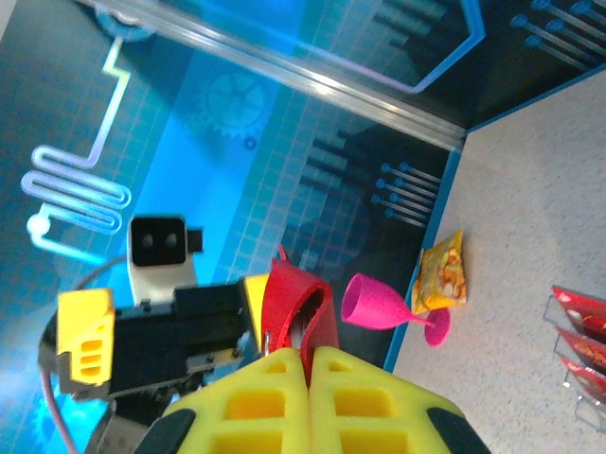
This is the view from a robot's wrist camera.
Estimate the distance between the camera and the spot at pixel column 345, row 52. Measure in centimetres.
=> 69.0
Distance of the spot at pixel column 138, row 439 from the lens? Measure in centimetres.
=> 31.7
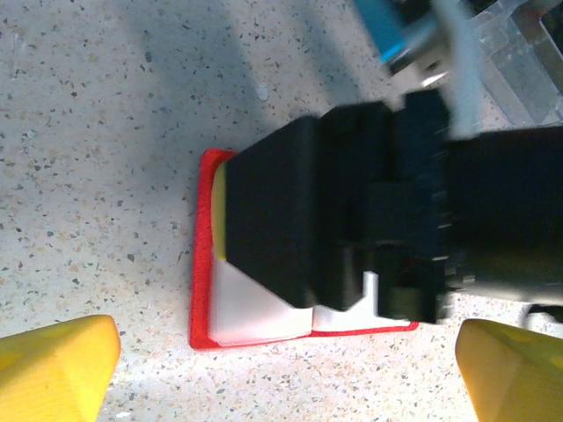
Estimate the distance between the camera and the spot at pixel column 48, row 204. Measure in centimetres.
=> 16.5
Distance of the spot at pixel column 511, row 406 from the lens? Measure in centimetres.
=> 7.2
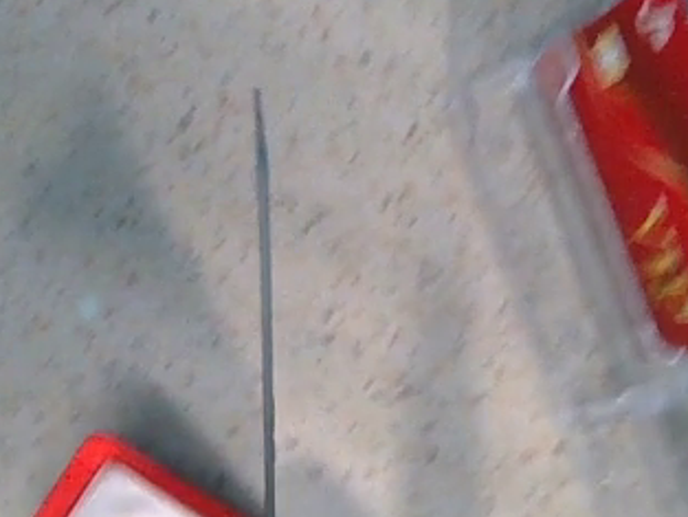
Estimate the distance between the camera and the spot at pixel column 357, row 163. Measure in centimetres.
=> 27.5
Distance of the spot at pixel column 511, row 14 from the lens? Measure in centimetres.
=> 27.0
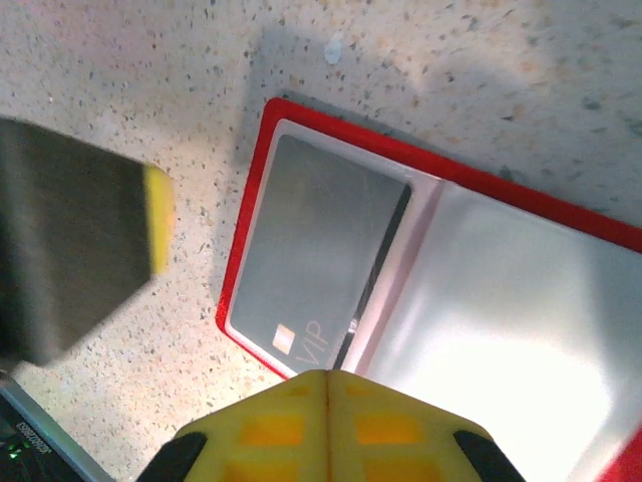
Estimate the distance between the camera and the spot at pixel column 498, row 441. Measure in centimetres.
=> 12.1
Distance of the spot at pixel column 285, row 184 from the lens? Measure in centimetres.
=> 14.5
